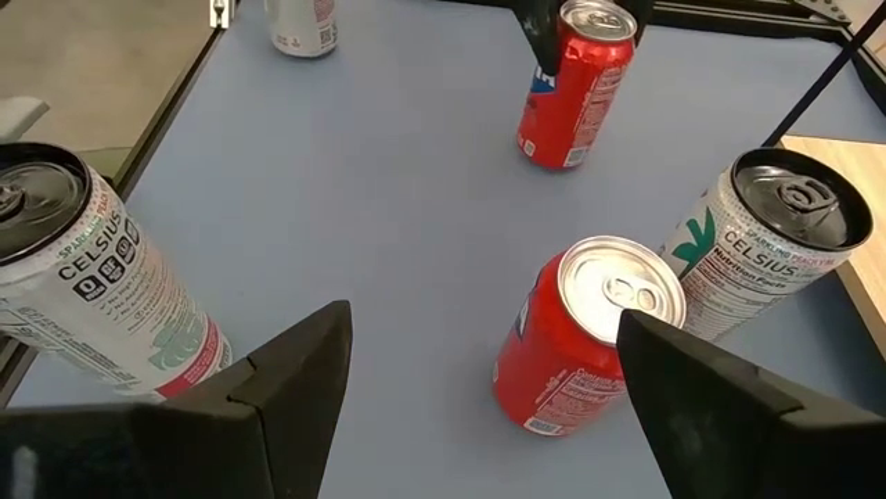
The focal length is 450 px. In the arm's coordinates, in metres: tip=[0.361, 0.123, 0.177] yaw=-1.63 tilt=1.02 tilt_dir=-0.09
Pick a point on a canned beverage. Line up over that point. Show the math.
Canned beverage: at (558, 380)
Spot straight below the gripper: (450, 481)
Error right in the image: about 0.044 m
Error up in the image: about 0.025 m
Image right, in the arm's axes = (cos(yaw), sin(yaw)) = (cos(-1.63), sin(-1.63)) = (-0.059, -0.998)
Image up, in the arm's axes = (-sin(yaw), cos(yaw)) = (0.998, -0.059)
Move = error right * image right + error up * image up = 0.044 * (-0.059, -0.998) + 0.025 * (0.998, -0.059) = (0.022, -0.045) m
Target = tip + move = (0.361, 0.123) + (0.022, -0.045) = (0.383, 0.078) m
Distance to move = sqrt(0.022^2 + (-0.045)^2) = 0.050 m
Lined up before the move (within 0.02 m)? 0.050 >= 0.02, so no
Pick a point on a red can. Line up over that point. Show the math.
Red can: at (571, 97)
Spot straight below the gripper: (450, 481)
Error right in the image: about 0.083 m
Error up in the image: about 0.238 m
Image right, in the arm's axes = (cos(yaw), sin(yaw)) = (cos(-1.63), sin(-1.63)) = (-0.059, -0.998)
Image up, in the arm's axes = (-sin(yaw), cos(yaw)) = (0.998, -0.059)
Move = error right * image right + error up * image up = 0.083 * (-0.059, -0.998) + 0.238 * (0.998, -0.059) = (0.233, -0.097) m
Target = tip + move = (0.361, 0.123) + (0.233, -0.097) = (0.594, 0.026) m
Distance to move = sqrt(0.233^2 + (-0.097)^2) = 0.252 m
Lined up before the move (within 0.02 m)? 0.252 >= 0.02, so no
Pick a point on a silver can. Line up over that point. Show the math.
Silver can: at (777, 223)
Spot straight below the gripper: (450, 481)
Error right in the image: about 0.118 m
Error up in the image: about 0.062 m
Image right, in the arm's axes = (cos(yaw), sin(yaw)) = (cos(-1.63), sin(-1.63)) = (-0.059, -0.998)
Image up, in the arm's axes = (-sin(yaw), cos(yaw)) = (0.998, -0.059)
Move = error right * image right + error up * image up = 0.118 * (-0.059, -0.998) + 0.062 * (0.998, -0.059) = (0.055, -0.121) m
Target = tip + move = (0.361, 0.123) + (0.055, -0.121) = (0.416, 0.002) m
Distance to move = sqrt(0.055^2 + (-0.121)^2) = 0.133 m
Lined up before the move (within 0.02 m)? 0.133 >= 0.02, so no
